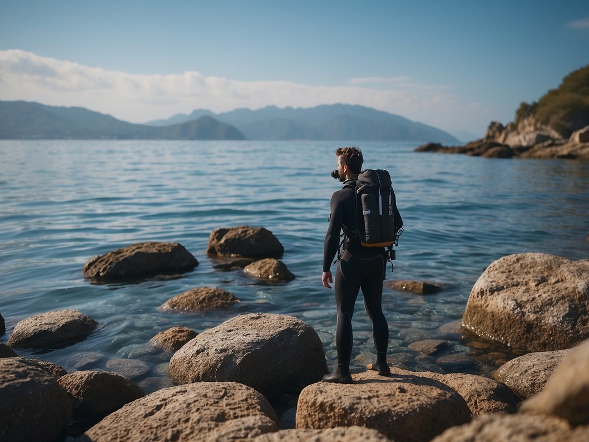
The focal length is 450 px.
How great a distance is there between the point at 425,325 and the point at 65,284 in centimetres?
870

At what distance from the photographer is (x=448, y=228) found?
18.9 m

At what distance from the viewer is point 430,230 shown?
728 inches

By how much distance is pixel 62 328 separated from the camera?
7841mm

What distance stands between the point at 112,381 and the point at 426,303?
21.7 ft

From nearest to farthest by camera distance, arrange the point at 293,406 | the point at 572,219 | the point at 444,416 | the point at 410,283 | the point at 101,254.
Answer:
the point at 444,416, the point at 293,406, the point at 410,283, the point at 101,254, the point at 572,219

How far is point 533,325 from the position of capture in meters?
7.39

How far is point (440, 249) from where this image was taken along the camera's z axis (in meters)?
15.1

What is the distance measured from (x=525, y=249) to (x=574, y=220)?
6.24 meters

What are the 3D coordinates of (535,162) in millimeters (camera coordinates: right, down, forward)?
(28644, -6915, 54761)

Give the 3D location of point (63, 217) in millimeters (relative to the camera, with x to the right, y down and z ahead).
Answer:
(-10718, -142, 20845)

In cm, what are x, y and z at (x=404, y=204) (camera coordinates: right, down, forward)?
(625, -96, 2598)

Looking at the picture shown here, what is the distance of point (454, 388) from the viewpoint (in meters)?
5.43

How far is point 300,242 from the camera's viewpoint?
53.0 ft

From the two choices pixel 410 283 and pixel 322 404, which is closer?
pixel 322 404

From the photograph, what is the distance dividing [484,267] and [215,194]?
20.1 metres

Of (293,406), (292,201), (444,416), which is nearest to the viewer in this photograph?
(444,416)

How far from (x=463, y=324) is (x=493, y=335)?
25.5 inches

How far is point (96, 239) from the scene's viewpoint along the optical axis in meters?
16.6

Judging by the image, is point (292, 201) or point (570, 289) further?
point (292, 201)

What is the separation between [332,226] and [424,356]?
367cm

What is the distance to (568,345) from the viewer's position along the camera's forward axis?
7.05 m

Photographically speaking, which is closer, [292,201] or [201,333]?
[201,333]
